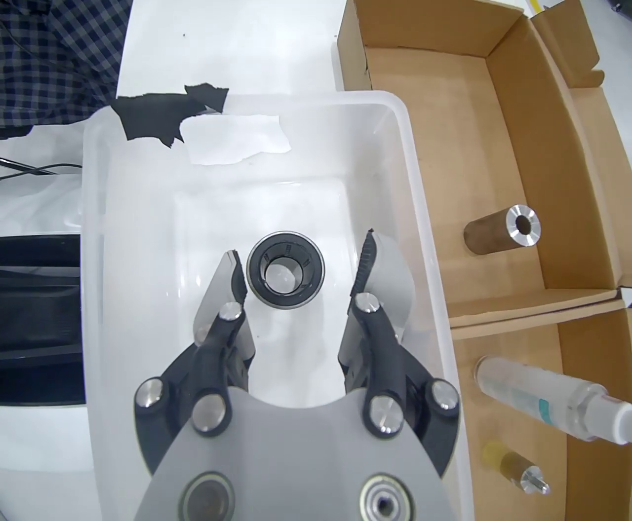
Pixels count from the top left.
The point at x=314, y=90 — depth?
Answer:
Seen from the camera, the point at x=314, y=90 lies at a depth of 25.4 cm.
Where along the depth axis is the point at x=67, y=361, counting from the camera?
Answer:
Measured from the camera, the point at x=67, y=361 is 47.5 cm away.
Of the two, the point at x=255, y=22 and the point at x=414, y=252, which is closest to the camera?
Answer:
Comparing how far the point at x=255, y=22 and the point at x=414, y=252 are from the camera, the nearer is the point at x=414, y=252.
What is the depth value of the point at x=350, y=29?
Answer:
The point at x=350, y=29 appears at a camera distance of 21.1 cm.
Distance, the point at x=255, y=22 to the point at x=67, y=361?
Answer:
The straight-line distance between the point at x=255, y=22 and the point at x=67, y=361 is 72.0 cm.
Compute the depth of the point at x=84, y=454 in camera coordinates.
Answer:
The point at x=84, y=454 has a depth from the camera of 36.8 cm.
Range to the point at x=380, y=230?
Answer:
The distance from the camera to the point at x=380, y=230 is 18.4 cm.
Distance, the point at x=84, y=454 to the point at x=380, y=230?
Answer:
The point at x=84, y=454 and the point at x=380, y=230 are 61.5 cm apart.
